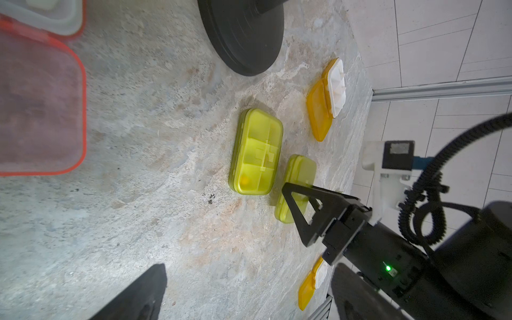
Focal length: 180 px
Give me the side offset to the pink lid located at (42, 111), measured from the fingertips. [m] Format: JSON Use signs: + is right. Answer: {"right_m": -0.118}
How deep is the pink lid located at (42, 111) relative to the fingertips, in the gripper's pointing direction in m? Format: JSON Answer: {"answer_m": 0.043}
